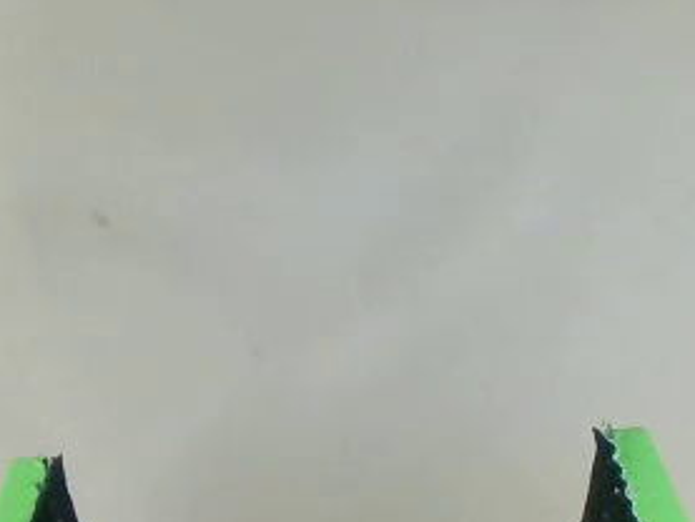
Operator: Depth to point (43, 430), please.
Robot: 15.6 inches.
Operator: How far apart are point (229, 309) and point (593, 272) in real space, point to point?
Robot: Best guess: 6.2 inches.
Operator: Is it more than 20 inches from the camera to point (194, 189)? Reply YES or NO.
Robot: NO
Operator: depth from camera for point (104, 417)
Robot: Roughly 15.5 inches from the viewpoint.
